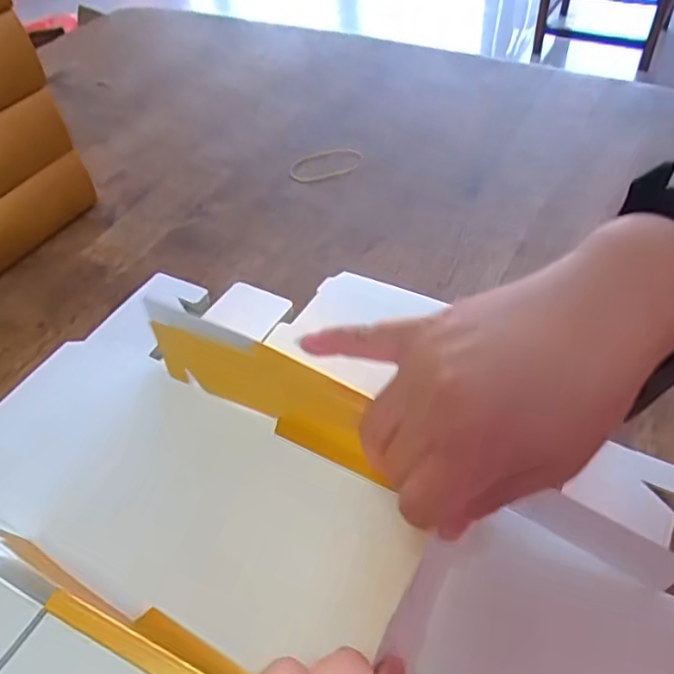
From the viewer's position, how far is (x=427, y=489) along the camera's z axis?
0.716 ft

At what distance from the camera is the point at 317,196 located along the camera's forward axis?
19.71 inches

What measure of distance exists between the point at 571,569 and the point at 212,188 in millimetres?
402

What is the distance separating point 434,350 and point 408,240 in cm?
23.0

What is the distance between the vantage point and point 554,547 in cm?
26.6

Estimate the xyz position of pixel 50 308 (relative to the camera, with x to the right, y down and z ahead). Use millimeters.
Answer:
(-209, -20, 433)

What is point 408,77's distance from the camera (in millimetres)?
581

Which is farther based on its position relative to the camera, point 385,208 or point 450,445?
point 385,208

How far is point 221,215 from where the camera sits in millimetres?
491

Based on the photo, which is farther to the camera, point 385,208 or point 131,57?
point 131,57

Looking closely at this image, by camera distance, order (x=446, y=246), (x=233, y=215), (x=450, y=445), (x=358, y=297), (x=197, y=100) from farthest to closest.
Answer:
(x=197, y=100)
(x=233, y=215)
(x=446, y=246)
(x=358, y=297)
(x=450, y=445)

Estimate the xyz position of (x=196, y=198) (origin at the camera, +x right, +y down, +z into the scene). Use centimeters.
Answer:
(-11.9, -11.8, 50.6)

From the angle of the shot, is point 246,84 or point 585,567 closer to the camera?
point 585,567

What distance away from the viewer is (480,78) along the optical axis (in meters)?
0.580

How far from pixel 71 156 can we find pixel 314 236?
0.202 meters

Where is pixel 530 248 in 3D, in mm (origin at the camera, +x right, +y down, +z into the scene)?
(139, -63, 424)

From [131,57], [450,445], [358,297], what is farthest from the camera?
[131,57]

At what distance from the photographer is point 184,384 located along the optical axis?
1.150 ft

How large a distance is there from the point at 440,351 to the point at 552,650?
0.133 m

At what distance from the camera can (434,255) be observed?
1.407 feet

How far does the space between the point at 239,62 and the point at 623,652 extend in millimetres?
649

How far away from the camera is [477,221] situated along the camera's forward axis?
1.505ft

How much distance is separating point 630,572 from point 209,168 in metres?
0.445
